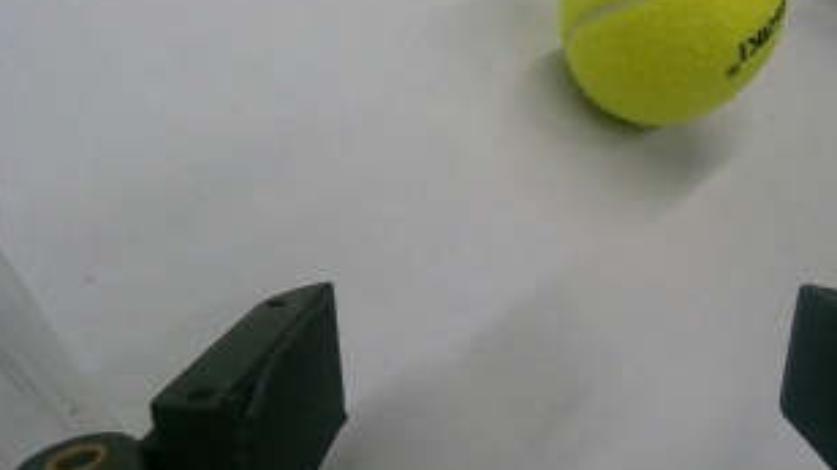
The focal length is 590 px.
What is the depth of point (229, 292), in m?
0.131
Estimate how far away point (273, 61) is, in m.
0.167
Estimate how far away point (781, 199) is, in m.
0.207
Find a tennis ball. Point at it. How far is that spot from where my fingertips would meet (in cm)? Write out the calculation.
Where the fingertips would meet: at (555, 320), depth ≈ 11.2 cm
Tennis ball: at (669, 44), depth ≈ 15.7 cm
Forward = object depth - fingertip depth = 15.7 - 11.2 = 4.5 cm
Right of the fingertips ≈ 3.5 cm
Down from the fingertips ≈ -7.3 cm
Total distance = √(forward² + right² + down²) = √(4.5² + 3.5² + (-7.3)²) = 9.3 cm
